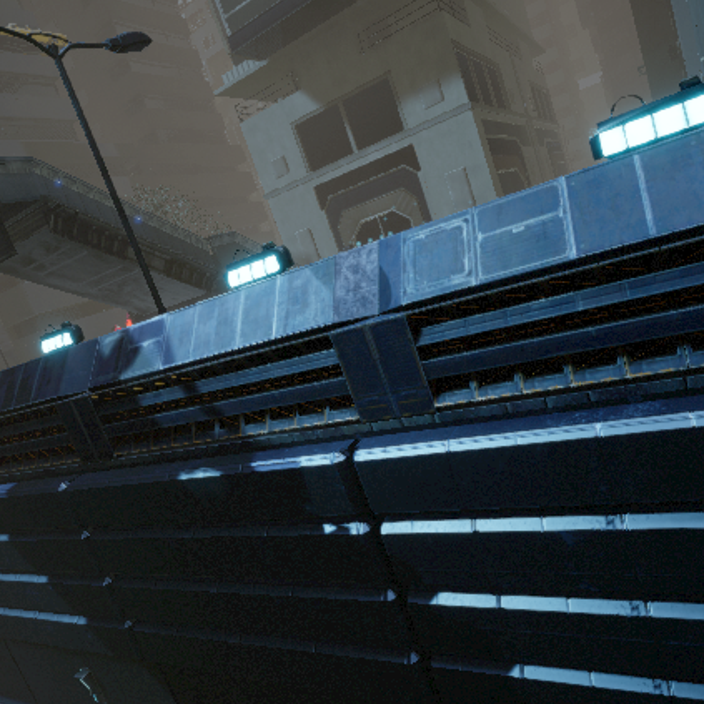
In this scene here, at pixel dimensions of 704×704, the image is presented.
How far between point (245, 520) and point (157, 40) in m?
52.6

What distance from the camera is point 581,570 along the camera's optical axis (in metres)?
5.14

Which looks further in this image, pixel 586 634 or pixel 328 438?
pixel 328 438

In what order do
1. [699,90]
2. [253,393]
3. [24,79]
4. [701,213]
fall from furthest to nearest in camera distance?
1. [24,79]
2. [253,393]
3. [699,90]
4. [701,213]

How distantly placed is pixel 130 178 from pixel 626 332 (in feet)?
140

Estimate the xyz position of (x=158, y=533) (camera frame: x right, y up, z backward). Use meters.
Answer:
(-2.97, -2.81, -8.63)

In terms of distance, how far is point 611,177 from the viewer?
4720 millimetres

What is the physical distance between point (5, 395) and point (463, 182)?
63.2 feet

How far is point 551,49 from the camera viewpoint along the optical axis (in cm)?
6710

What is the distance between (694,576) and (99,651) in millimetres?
10846

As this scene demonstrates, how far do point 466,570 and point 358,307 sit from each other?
318cm

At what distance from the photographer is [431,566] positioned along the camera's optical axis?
19.9 feet

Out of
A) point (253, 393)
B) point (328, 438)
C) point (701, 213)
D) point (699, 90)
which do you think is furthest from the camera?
point (253, 393)

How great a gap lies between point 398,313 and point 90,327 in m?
35.0

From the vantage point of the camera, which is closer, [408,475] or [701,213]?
[701,213]

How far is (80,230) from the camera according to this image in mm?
15962

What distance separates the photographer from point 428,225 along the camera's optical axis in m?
5.85

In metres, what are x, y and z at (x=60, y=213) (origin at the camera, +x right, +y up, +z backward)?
(-7.99, 3.85, -15.22)

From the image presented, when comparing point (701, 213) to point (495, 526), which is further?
point (495, 526)

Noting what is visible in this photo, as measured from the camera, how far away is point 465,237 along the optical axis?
550cm

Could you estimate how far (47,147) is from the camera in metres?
35.9

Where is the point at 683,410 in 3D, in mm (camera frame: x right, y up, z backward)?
(2804, -488, -4327)

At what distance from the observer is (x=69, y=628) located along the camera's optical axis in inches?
442
